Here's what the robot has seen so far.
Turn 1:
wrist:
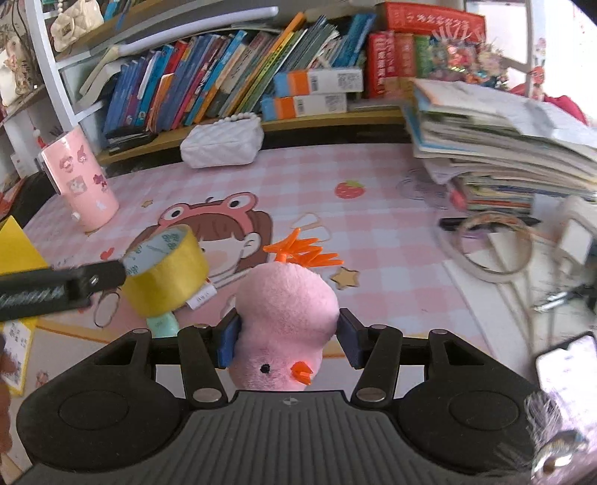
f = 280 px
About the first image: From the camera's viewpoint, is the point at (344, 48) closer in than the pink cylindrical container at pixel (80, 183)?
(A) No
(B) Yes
A

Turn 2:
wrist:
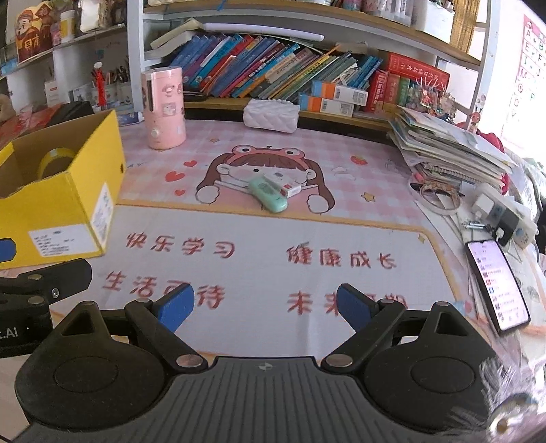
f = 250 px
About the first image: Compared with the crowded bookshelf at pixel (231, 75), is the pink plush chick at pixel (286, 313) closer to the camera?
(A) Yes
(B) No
A

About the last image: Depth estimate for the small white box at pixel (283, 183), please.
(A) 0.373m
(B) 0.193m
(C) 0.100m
A

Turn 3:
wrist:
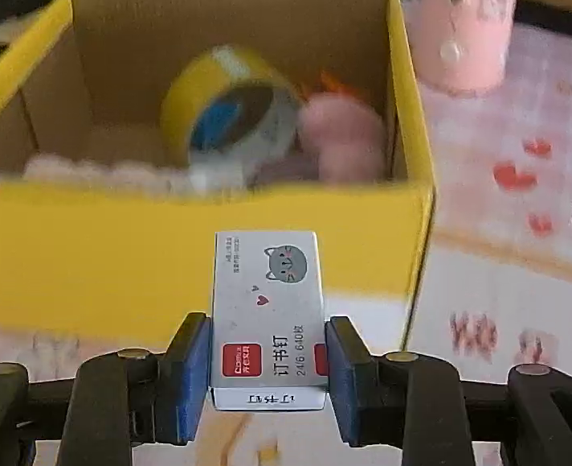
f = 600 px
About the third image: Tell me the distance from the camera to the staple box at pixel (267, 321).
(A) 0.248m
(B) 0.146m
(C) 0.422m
B

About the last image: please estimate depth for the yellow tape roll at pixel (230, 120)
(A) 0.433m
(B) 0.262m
A

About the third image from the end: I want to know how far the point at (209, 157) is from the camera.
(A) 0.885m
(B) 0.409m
B

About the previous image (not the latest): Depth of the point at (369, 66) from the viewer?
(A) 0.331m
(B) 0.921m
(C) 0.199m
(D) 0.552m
D

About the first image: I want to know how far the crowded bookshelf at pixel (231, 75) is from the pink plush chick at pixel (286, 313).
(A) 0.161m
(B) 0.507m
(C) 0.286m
B

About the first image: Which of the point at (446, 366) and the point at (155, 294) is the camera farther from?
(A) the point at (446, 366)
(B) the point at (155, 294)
B

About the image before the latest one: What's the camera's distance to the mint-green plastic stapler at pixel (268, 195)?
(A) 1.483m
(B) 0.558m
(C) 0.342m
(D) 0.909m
C

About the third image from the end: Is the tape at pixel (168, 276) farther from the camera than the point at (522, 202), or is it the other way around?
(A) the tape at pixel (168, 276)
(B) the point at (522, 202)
B

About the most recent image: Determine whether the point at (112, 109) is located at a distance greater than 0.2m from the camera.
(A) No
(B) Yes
B

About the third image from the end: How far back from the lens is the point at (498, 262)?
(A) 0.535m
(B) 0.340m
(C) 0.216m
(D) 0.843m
C

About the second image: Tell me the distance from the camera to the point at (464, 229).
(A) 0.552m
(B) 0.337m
B

